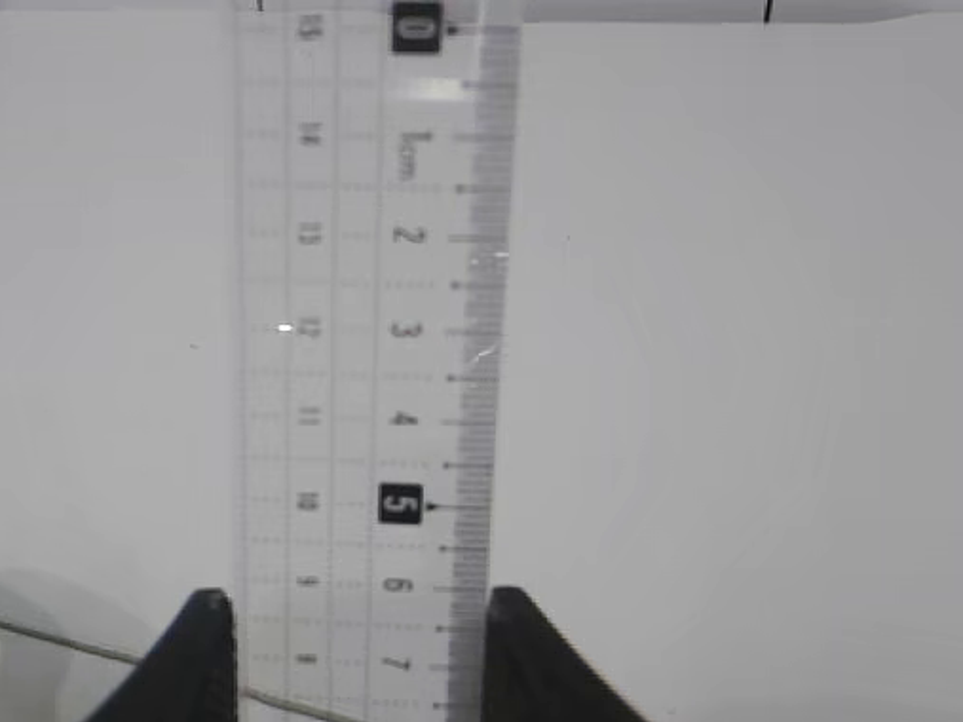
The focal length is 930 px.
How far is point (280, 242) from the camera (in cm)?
10.6
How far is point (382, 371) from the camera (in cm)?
10.7
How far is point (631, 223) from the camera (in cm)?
47.2
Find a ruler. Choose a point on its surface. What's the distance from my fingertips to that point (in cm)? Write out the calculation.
Where the fingertips would meet: at (351, 615), depth ≈ 12.1 cm
Ruler: at (371, 113), depth ≈ 10.1 cm
Ahead = object depth − fingertip depth = 10.1 − 12.1 = -2.0 cm
Right of the fingertips ≈ 0.2 cm
Down from the fingertips ≈ -5.9 cm
Straight-line distance = √(ahead² + right² + down²) = √((-2.0)² + 0.2² + (-5.9)²) = 6.2 cm
